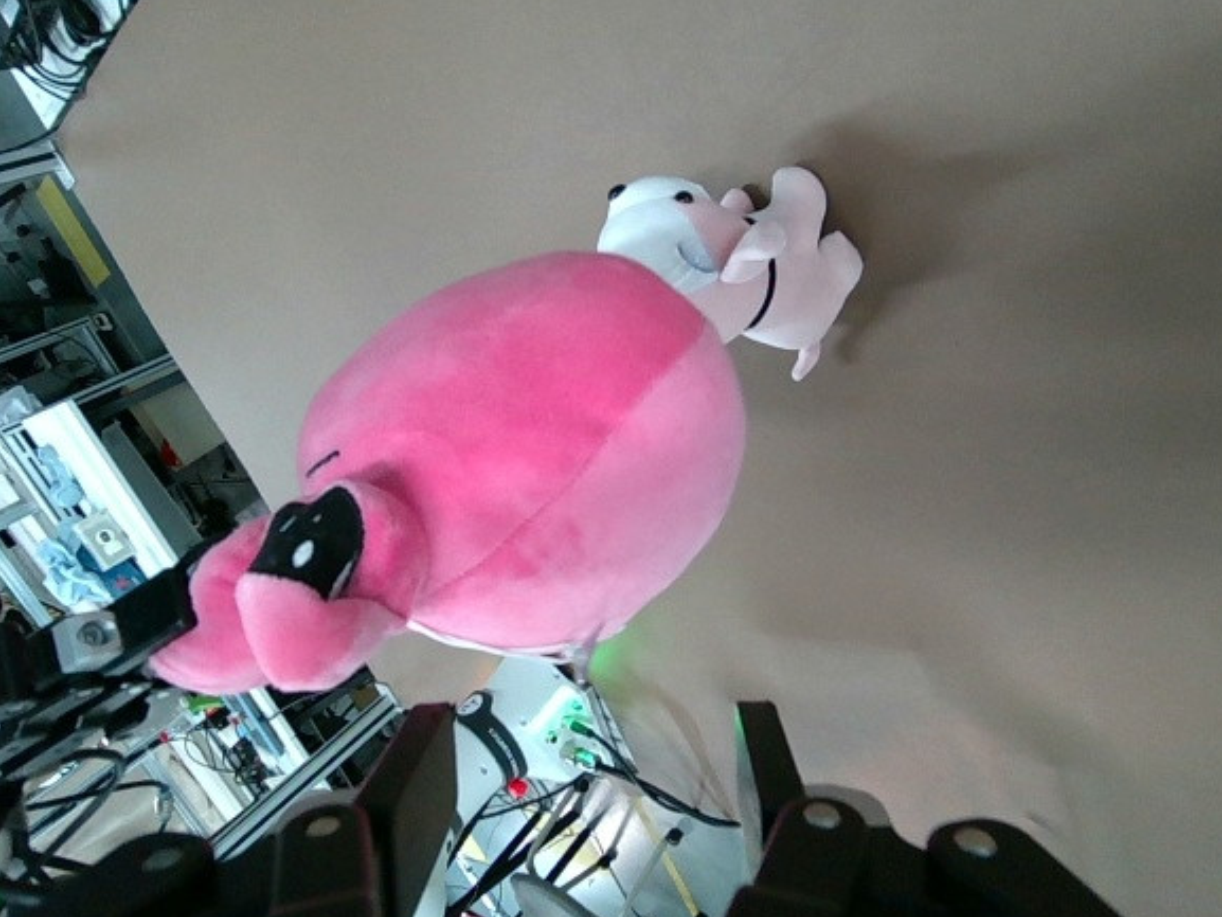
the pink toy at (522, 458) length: 20cm
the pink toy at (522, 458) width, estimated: 14cm
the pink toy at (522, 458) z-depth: 28cm
